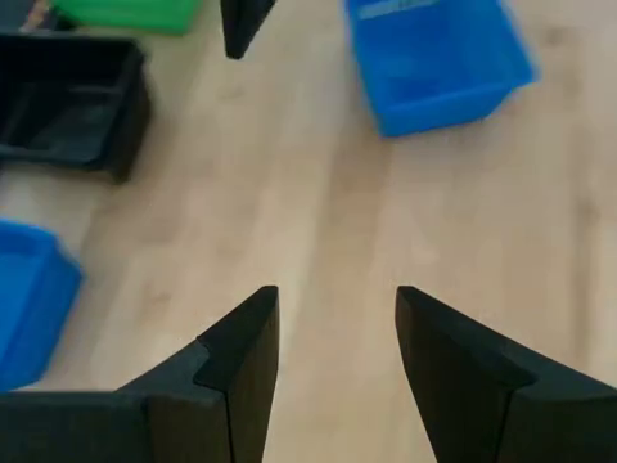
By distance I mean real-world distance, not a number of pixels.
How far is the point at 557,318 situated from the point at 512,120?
0.159 metres

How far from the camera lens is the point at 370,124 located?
0.351 m

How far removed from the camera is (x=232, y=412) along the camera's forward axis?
6.2 centimetres

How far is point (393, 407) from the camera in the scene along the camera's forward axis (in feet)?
0.890

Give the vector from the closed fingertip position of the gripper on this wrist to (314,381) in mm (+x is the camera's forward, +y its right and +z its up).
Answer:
(172, -4, -82)

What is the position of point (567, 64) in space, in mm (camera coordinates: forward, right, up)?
(353, 217, 140)

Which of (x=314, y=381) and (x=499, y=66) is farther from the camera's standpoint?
(x=499, y=66)

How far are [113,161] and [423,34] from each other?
11.38 inches

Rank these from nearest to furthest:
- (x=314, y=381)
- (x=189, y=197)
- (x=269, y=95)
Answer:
(x=314, y=381) → (x=189, y=197) → (x=269, y=95)

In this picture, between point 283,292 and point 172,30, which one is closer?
point 283,292

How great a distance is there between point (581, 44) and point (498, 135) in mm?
119

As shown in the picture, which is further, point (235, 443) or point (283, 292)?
point (283, 292)

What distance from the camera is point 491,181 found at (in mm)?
322

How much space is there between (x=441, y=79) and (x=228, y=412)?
36.0cm

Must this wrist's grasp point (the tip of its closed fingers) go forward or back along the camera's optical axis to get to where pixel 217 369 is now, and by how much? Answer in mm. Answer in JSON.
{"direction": "back", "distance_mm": 46}

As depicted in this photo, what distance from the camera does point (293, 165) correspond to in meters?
0.344

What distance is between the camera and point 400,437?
265 mm

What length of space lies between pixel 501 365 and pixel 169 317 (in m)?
0.282

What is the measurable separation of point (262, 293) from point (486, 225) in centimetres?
25.3

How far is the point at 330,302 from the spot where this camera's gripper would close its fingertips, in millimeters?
193

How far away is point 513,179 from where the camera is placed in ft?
1.051

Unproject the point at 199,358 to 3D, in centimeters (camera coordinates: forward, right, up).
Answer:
(6.7, -1.8, -2.1)

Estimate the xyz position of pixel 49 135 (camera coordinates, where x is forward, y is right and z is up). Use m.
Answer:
(0.371, -0.236, 0.087)

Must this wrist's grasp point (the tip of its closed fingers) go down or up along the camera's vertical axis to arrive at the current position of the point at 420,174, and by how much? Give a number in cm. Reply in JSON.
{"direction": "up", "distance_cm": 6.5}

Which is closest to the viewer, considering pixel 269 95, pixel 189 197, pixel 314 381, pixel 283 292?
pixel 314 381

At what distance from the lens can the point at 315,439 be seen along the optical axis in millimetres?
269

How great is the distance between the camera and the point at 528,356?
6.7cm
